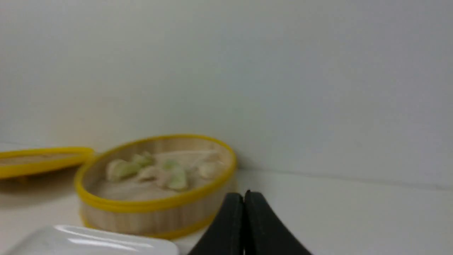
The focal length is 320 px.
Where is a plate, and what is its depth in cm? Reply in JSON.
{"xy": [92, 243], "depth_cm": 45.9}
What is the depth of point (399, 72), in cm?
52.0
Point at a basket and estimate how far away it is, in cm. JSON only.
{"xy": [155, 215], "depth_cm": 45.6}
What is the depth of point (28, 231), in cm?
49.8
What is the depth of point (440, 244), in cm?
44.4
